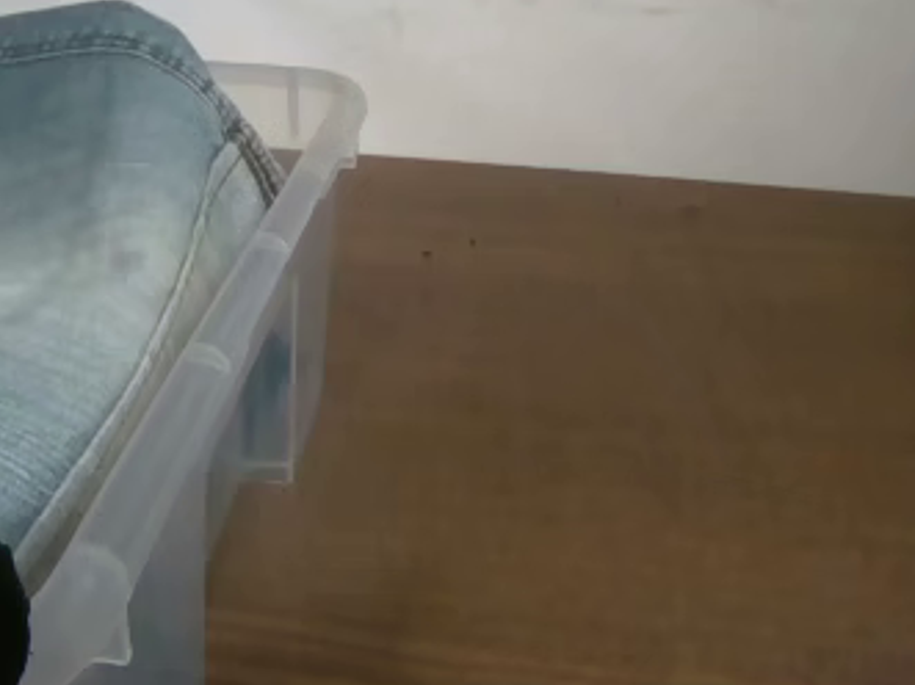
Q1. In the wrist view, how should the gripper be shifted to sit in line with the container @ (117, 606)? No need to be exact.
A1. The horizontal and vertical correction to target the container is 5 cm to the left and 3 cm down.

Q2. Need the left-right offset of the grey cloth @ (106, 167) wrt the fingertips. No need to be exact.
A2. Measured left/right from the fingertips, the grey cloth @ (106, 167) sits 10 cm to the left.

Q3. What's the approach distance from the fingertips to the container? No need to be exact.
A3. Along the gripper's pointing direction, the container lies ahead of the fingertips by 3 cm.

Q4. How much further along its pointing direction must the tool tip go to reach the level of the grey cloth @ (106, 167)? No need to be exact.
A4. Measured along the approach axis, the fingertips are short of the grey cloth @ (106, 167) by 18 cm.

